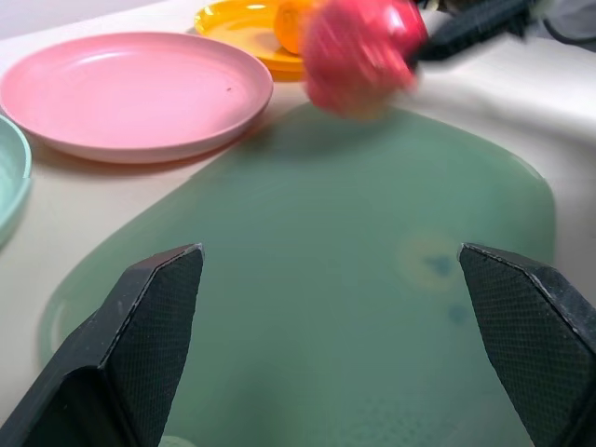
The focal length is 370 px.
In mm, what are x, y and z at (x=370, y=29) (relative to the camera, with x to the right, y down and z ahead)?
(40, -110, 204)

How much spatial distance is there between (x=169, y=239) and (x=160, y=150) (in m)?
0.07

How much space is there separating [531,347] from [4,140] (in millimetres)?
293

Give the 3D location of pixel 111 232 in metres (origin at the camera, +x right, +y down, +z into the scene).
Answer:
(-0.101, 0.004, 0.198)

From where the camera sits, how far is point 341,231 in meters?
0.21

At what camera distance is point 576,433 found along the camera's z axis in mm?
61

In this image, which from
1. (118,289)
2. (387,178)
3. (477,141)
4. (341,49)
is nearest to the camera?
(118,289)

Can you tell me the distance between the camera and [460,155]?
0.943 feet

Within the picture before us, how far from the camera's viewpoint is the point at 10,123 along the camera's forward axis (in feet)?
0.78

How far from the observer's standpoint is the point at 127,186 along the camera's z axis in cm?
22.8

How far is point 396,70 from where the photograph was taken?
0.21 m

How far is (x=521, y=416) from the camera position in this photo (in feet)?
0.24

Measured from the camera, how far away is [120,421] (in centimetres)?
6.0

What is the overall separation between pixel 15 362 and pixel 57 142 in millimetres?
141

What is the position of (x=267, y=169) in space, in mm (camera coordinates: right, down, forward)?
(-21, -38, 251)

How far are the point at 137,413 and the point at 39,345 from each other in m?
0.12

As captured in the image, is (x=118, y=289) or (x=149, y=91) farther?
(x=149, y=91)

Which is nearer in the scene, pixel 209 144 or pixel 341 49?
pixel 341 49

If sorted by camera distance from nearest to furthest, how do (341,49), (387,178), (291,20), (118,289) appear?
(118,289)
(341,49)
(387,178)
(291,20)

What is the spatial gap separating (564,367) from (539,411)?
13 millimetres

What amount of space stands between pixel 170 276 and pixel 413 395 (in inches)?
4.62

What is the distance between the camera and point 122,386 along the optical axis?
0.06 m

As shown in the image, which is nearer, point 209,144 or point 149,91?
point 209,144
